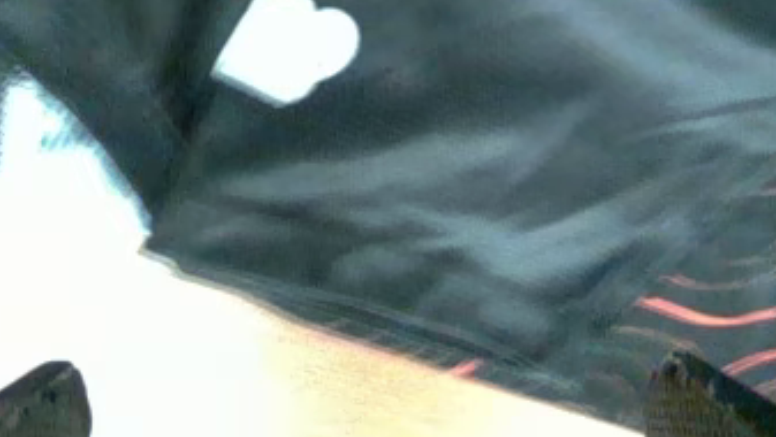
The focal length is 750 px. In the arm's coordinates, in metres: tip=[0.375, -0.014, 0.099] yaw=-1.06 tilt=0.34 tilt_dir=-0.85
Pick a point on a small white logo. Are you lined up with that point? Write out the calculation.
Small white logo: at (288, 49)
Where the gripper would land: (226, 107)
Offset right in the picture ≈ 0.017 m
Offset up in the picture ≈ 0.014 m
Picture right, in the arm's axes = (cos(yaw), sin(yaw)) = (cos(-1.06), sin(-1.06)) = (0.489, -0.872)
Picture up, in the arm's axes = (-sin(yaw), cos(yaw)) = (0.872, 0.489)
Move = offset right × picture right + offset up × picture up = 0.017 × (0.489, -0.872) + 0.014 × (0.872, 0.489) = (0.021, -0.008) m
Target = tip + move = (0.375, -0.014) + (0.021, -0.008) = (0.396, -0.022) m
Distance to move = √(0.021² + (-0.008)²) = 0.022 m
Lined up (within 0.02 m)? 0.022 ≥ 0.02, so no
